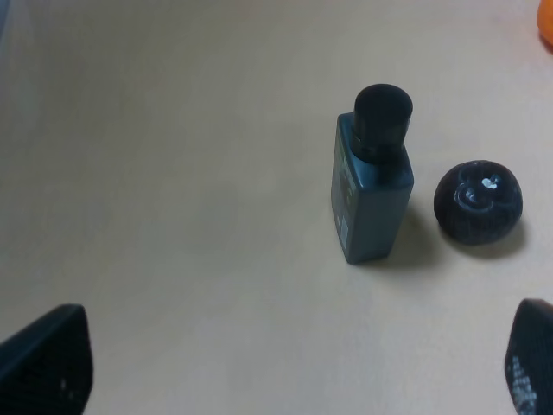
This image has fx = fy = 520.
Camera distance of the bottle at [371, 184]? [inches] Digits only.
12.2
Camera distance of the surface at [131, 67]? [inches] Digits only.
19.9
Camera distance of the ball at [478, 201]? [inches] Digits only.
14.1
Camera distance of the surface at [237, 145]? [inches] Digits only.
17.8
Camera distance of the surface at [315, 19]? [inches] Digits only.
20.8
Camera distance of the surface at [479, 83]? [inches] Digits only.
18.8
